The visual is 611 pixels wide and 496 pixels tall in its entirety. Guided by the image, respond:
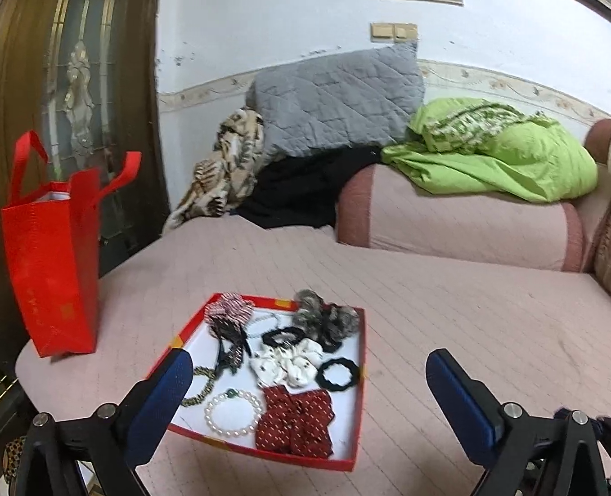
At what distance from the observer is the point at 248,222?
33.76 inches

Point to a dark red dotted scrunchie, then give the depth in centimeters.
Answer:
[297, 424], 23.8 centimeters

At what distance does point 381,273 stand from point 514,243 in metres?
0.415

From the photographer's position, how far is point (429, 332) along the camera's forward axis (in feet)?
1.321

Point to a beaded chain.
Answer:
(205, 390)

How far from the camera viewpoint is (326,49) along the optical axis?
840mm

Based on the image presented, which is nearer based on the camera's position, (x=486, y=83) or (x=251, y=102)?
(x=486, y=83)

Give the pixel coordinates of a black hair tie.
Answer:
[339,373]

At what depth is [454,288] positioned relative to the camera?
20.20 inches

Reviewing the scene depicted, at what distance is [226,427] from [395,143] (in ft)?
2.753

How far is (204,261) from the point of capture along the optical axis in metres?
0.658

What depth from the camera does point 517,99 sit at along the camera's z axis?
2.182 ft

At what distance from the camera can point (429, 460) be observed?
0.204 meters

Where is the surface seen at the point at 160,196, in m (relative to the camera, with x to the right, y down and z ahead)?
(-0.681, -0.253, 1.167)

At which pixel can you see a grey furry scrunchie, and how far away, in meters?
(320, 316), 0.382 meters

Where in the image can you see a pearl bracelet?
[231, 412]

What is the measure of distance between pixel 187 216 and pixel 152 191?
1.207 ft

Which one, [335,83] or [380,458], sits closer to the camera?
[380,458]

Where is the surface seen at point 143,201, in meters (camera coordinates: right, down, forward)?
(-0.735, -0.224, 1.094)

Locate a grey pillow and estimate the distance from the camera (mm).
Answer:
(335, 96), 778 mm

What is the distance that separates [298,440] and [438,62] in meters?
1.087

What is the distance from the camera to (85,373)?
29.9 cm

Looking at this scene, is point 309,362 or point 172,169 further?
point 172,169
